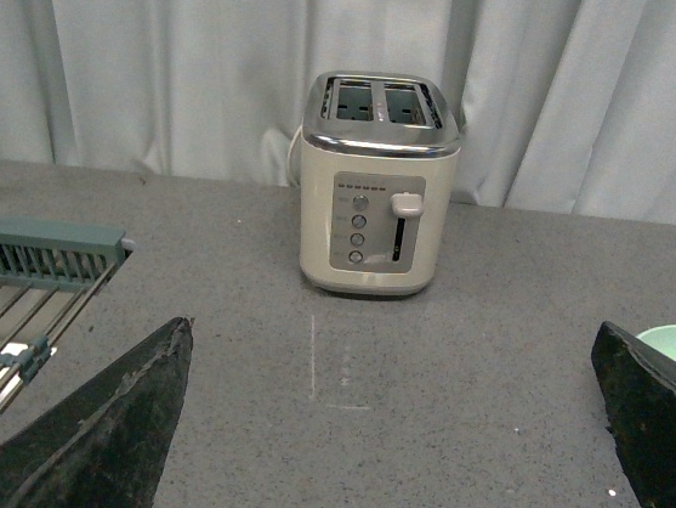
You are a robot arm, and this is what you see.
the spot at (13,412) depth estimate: 39 centimetres
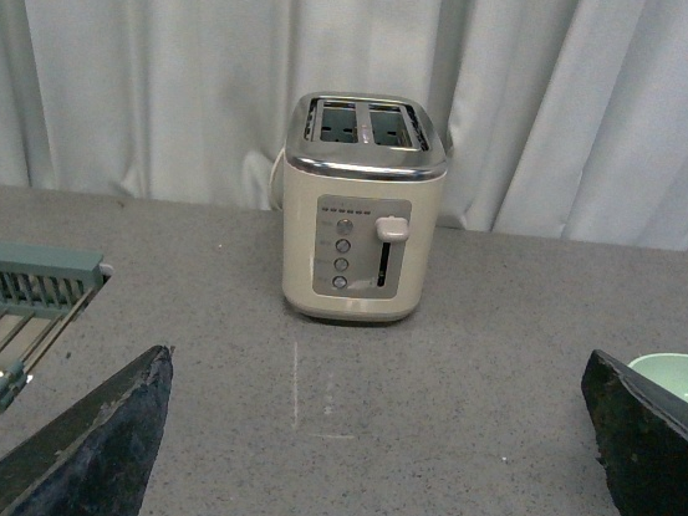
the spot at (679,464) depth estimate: 8 centimetres
